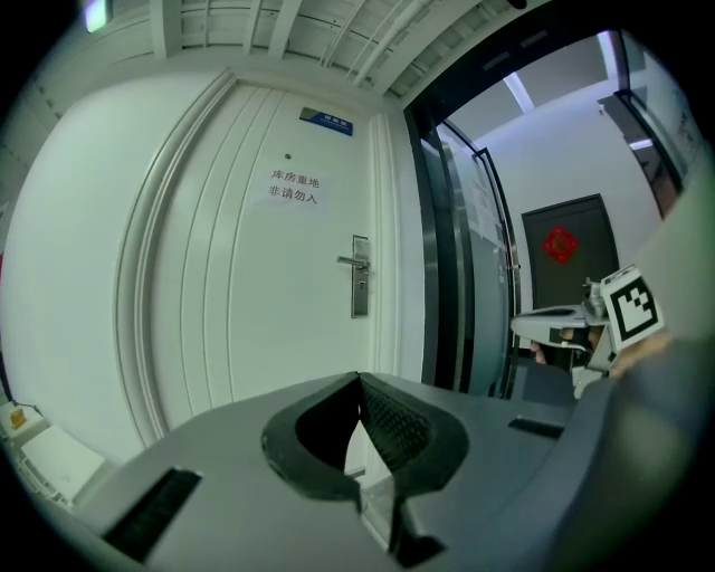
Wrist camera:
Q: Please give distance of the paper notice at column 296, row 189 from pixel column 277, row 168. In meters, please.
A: 0.127 m.
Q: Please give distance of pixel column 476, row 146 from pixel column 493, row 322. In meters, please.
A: 1.693 m.
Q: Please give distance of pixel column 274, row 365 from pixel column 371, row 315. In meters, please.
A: 0.410 m.
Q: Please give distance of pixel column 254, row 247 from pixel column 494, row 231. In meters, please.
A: 1.445 m.
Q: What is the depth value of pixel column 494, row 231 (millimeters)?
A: 1001 mm.
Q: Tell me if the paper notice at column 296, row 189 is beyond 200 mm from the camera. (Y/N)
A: Y.
